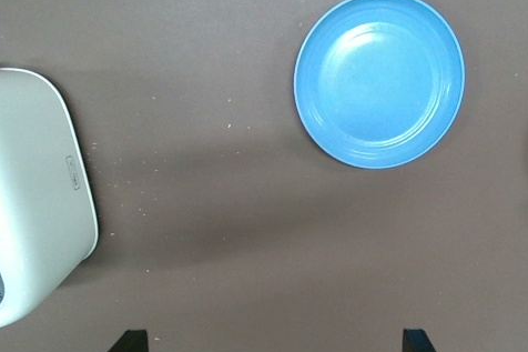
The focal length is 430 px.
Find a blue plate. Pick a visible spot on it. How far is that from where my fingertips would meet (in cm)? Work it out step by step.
Where the fingertips would meet: pixel (277, 338), depth ~ 16.4 cm
Blue plate: pixel (378, 84), depth ~ 50.4 cm
Ahead = object depth - fingertip depth = 50.4 - 16.4 = 34.0 cm
Right of the fingertips ~ 9.8 cm
Down from the fingertips ~ -16.9 cm
Total distance = sqrt(ahead**2 + right**2 + down**2) = sqrt(34.0**2 + 9.8**2 + (-16.9)**2) = 39.2 cm
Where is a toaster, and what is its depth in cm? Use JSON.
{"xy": [20, 212], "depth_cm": 36.5}
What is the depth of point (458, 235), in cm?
57.3
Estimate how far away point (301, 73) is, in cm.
48.3
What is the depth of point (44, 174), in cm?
40.7
